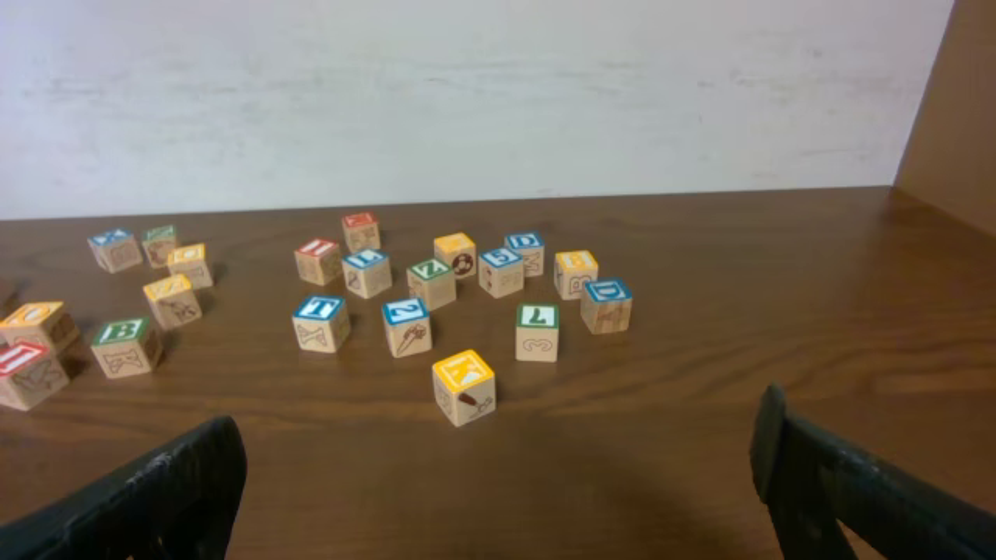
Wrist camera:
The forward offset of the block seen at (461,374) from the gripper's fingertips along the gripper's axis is 18.4 cm.
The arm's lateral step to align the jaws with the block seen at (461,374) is 2.1 cm left.
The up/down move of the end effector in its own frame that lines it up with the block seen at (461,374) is 11.0 cm down.
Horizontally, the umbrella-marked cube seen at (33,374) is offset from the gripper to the left.
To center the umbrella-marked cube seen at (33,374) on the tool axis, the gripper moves 30.4 cm left and 12.3 cm down.
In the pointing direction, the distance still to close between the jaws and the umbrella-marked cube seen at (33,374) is 19.9 cm.
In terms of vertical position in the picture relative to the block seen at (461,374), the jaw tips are further down.
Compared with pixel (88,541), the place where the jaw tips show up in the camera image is higher.
